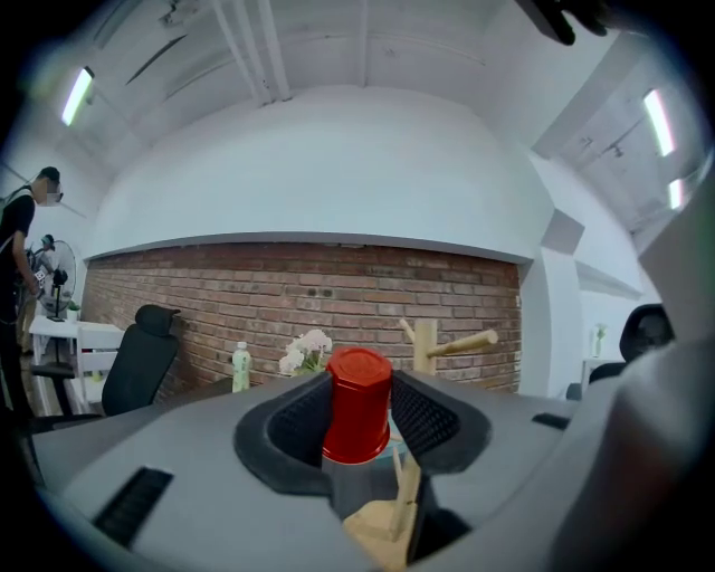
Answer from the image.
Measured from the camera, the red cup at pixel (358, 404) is 10.3 centimetres away.
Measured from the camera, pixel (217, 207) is 69.7 centimetres away.
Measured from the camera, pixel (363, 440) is 10.7 centimetres away.
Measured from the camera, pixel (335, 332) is 71.3 centimetres away.
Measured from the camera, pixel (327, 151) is 76.4 centimetres away.
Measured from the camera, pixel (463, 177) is 73.7 centimetres away.
